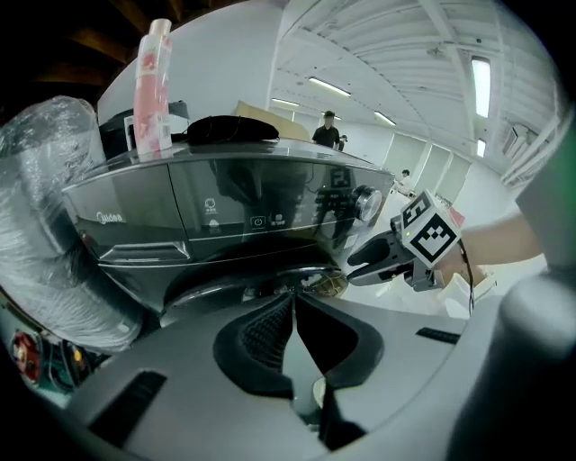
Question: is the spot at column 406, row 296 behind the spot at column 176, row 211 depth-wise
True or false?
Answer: True.

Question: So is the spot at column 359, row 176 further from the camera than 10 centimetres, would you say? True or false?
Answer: True.

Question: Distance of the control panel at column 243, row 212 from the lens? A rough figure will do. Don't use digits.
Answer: Fifteen centimetres.

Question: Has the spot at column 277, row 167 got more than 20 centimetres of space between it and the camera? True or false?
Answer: False.

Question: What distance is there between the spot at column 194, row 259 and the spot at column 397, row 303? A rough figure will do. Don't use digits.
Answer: One hundred ninety-two centimetres.

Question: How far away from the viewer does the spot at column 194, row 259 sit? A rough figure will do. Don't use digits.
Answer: Sixteen centimetres.

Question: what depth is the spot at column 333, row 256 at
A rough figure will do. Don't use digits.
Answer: Twenty-nine centimetres.

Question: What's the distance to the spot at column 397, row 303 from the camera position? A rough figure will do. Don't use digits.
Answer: One hundred twenty centimetres.

